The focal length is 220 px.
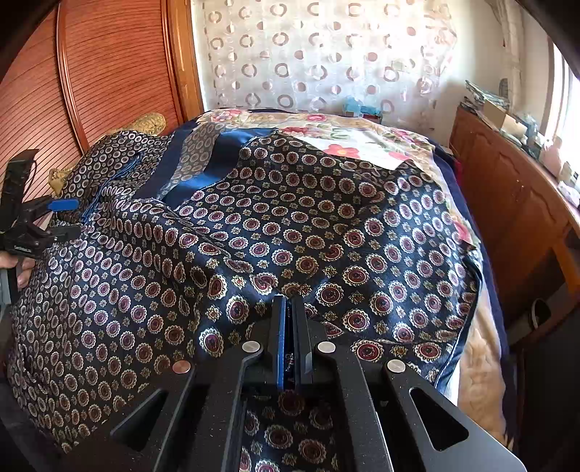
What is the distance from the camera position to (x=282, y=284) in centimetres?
14.8

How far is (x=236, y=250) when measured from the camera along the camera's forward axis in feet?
0.542

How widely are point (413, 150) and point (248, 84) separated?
1602 mm

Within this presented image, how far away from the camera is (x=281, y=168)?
0.221 m

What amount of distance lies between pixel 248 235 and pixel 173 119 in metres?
1.358

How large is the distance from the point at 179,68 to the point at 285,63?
94.7cm

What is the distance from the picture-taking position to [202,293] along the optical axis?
133 mm

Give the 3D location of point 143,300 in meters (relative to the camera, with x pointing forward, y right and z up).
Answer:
(0.147, -0.111, -0.038)

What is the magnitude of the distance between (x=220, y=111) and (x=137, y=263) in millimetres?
1402

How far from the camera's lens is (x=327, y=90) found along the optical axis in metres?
1.563

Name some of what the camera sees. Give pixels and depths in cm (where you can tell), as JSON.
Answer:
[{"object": "ribbed wooden wardrobe", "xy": [109, 73]}, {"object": "floral bedspread", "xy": [363, 138], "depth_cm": 94.7}, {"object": "wooden sideboard", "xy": [508, 189]}]

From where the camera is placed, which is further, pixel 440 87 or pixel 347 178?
pixel 440 87

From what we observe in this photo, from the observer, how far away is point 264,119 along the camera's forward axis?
44.14 inches

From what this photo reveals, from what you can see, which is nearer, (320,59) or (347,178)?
(347,178)

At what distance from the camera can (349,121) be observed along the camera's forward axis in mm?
1110

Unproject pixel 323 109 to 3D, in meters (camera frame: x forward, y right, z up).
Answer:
(1.700, 0.300, 1.217)

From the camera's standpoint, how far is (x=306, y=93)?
5.332 ft

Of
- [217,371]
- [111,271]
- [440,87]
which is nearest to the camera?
[217,371]
